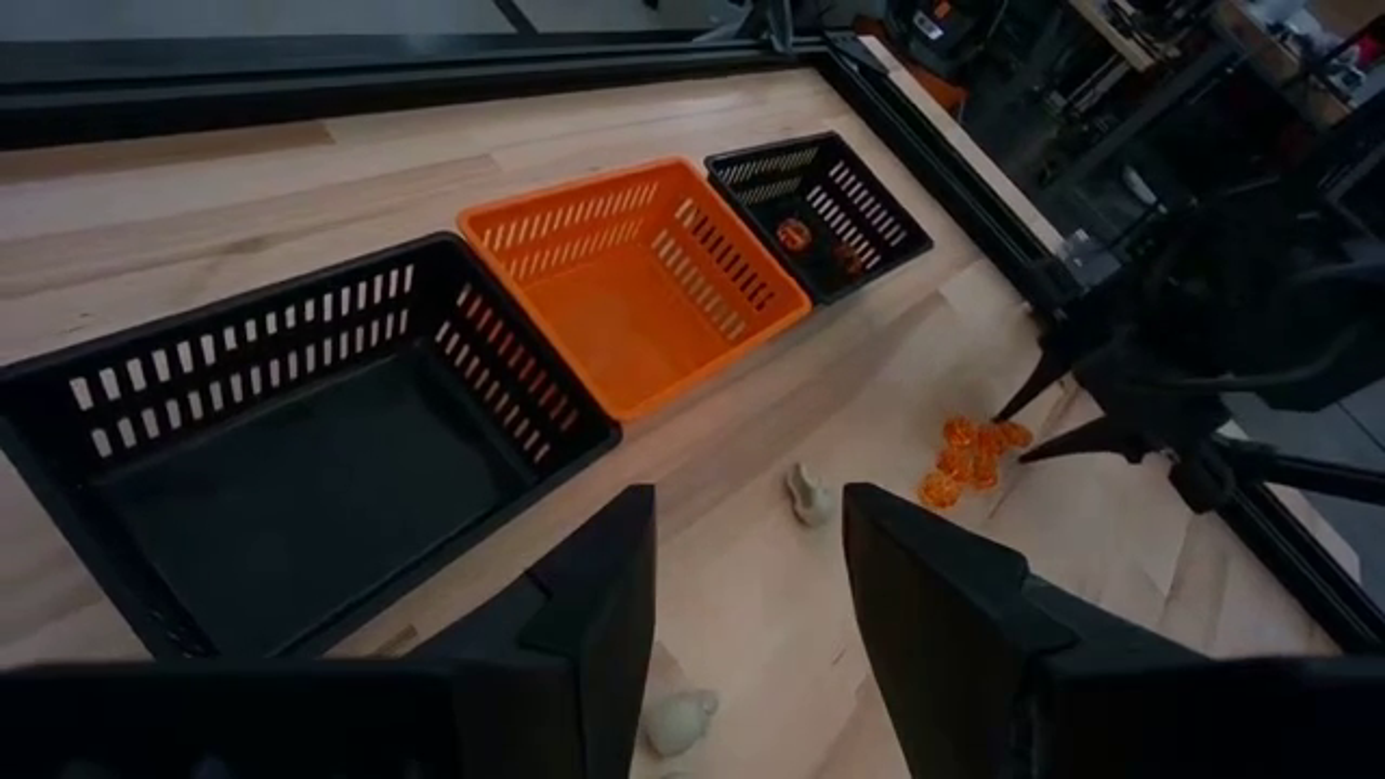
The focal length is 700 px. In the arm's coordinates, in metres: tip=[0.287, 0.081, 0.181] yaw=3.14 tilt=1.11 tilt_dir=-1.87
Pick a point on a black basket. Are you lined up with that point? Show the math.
Black basket: pixel (275, 446)
Spot straight below the gripper: (444, 754)
Offset right in the picture ~ -0.085 m
Offset up in the picture ~ 0.095 m
Picture right, in the arm's axes = (cos(yaw), sin(yaw)) = (cos(3.14), sin(3.14)) = (-1.000, 0.002)
Picture up, in the arm's axes = (-sin(yaw), cos(yaw)) = (-0.002, -1.000)
Move = offset right * picture right + offset up * picture up = -0.085 * (-1.000, 0.002) + 0.095 * (-0.002, -1.000) = (0.085, -0.095) m
New position = tip + move = (0.287, 0.081) + (0.085, -0.095) = (0.372, -0.014) m
Length of the move = sqrt(0.085**2 + (-0.095)**2) = 0.127 m
Lined up (within 0.02 m)? 0.127 >= 0.02, so no
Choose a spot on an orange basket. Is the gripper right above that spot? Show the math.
Orange basket: pixel (652, 288)
Spot straight below the gripper: (444, 754)
Offset right in the picture ~ 0.059 m
Offset up in the picture ~ 0.249 m
Picture right, in the arm's axes = (cos(yaw), sin(yaw)) = (cos(3.14), sin(3.14)) = (-1.000, 0.002)
Picture up, in the arm's axes = (-sin(yaw), cos(yaw)) = (-0.002, -1.000)
Move = offset right * picture right + offset up * picture up = 0.059 * (-1.000, 0.002) + 0.249 * (-0.002, -1.000) = (-0.059, -0.249) m
New position = tip + move = (0.287, 0.081) + (-0.059, -0.249) = (0.228, -0.168) m
Length of the move = sqrt((-0.059)**2 + (-0.249)**2) = 0.256 m
Lined up (within 0.02 m)? 0.256 >= 0.02, so no
